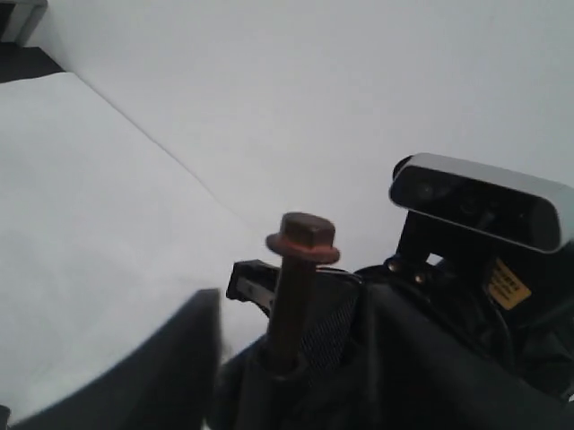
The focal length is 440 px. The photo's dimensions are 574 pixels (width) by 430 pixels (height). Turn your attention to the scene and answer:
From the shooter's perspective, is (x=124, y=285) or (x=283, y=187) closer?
(x=124, y=285)

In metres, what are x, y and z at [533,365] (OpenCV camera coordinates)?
(0.112, 0.078, 0.203)

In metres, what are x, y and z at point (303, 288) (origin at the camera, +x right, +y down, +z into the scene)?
(0.005, 0.027, 0.128)

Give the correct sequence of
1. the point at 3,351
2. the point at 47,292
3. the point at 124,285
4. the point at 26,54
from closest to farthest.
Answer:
the point at 3,351, the point at 47,292, the point at 124,285, the point at 26,54

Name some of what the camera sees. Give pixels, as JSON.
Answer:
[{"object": "copper bolt", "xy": [300, 270]}]

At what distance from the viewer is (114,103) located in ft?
2.323

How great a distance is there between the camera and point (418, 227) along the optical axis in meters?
0.222

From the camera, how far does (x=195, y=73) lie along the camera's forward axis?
661 mm

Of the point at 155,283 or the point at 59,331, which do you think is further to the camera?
the point at 155,283

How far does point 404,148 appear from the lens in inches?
24.95

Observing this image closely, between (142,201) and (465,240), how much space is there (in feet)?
1.588

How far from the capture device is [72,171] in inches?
21.71

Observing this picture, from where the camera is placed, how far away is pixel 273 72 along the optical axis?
63.6cm

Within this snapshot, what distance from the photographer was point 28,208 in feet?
1.540

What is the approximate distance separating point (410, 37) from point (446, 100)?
3.82 inches

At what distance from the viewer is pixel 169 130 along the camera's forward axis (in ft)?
2.309

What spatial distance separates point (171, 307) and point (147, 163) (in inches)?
9.82

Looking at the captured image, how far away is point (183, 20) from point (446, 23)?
35.8 cm
